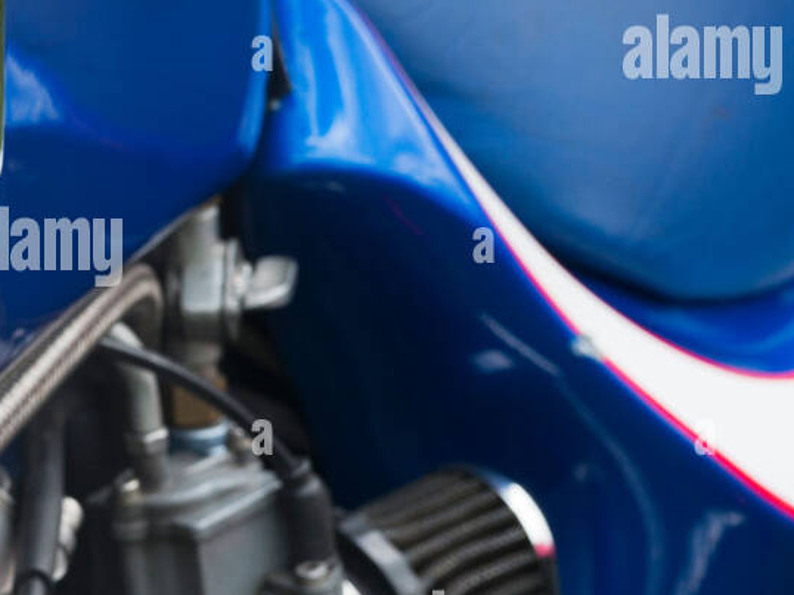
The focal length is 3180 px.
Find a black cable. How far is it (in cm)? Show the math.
Pixel: (278, 455)
Endpoints: (105, 338), (335, 532)
Span in the image = √((335 - 105)² + (532 - 338)²) = 301 px
Physical span ≈ 9.8 cm
Depth = focal length × physical span / span in the image = 3180 × 9.8 / 301 = 103.5 cm
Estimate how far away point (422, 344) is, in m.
1.116
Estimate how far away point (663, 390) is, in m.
1.133
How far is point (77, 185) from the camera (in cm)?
91.3
